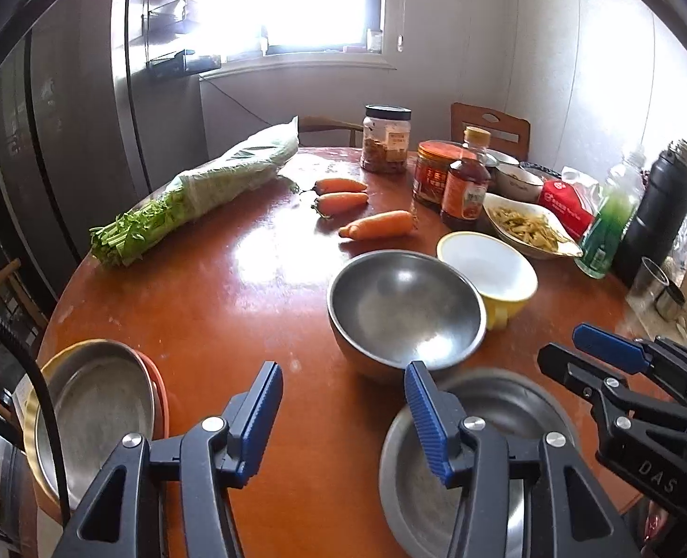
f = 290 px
the round table at (217, 294) distance from viewpoint (cm): 29
the point at (500, 385) depth value (cm): 18
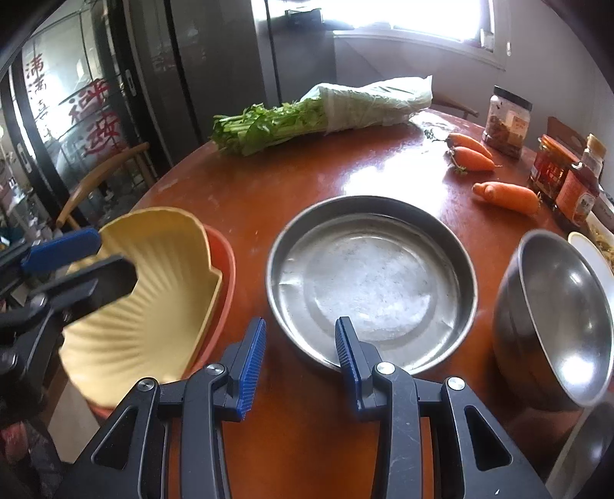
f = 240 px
the point at (376, 206) distance from viewpoint (cm): 18
the steel pan at (368, 284) depth value (cm): 16
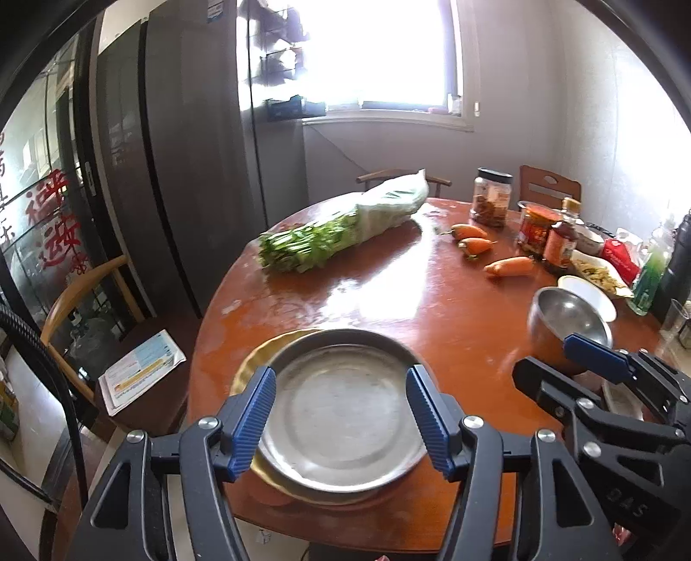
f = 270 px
the point at (502, 368) distance from viewpoint (cm): 25
the point at (384, 237) depth value (cm): 51
